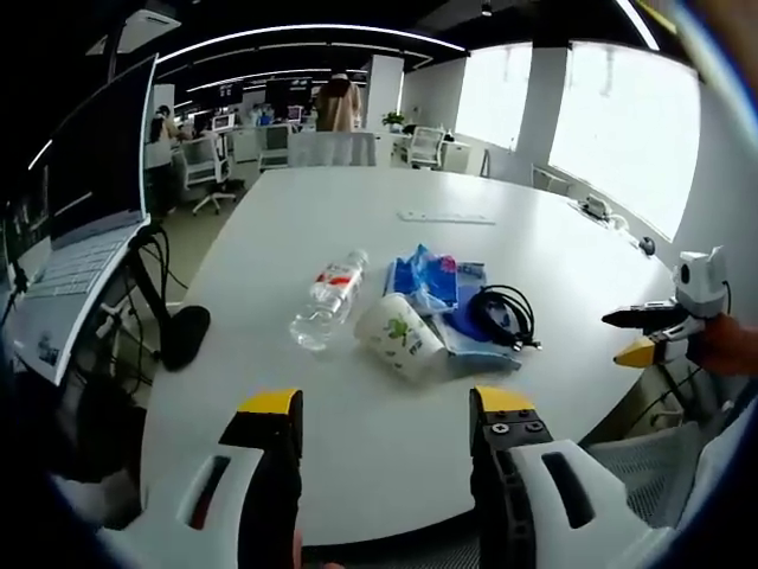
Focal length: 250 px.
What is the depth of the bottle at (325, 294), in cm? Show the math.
Physical size ≈ 5.3 cm
Edge pixels: (311, 286), (349, 308)
Size in pixels = √((349 - 311)² + (308 - 286)²) = 44 px
Distance = focal length · physical size / size in pixels = 250 · 5.3 / 44 = 30.1 cm
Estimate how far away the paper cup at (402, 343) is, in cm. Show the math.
Physical size ≈ 8.3 cm
Edge pixels: (372, 307), (424, 369)
Size in pixels = √((424 - 372)² + (369 - 307)²) = 81 px
Distance = focal length · physical size / size in pixels = 250 · 8.3 / 81 = 25.6 cm
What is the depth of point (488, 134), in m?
3.174
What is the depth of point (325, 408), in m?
0.222
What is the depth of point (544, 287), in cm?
43.6
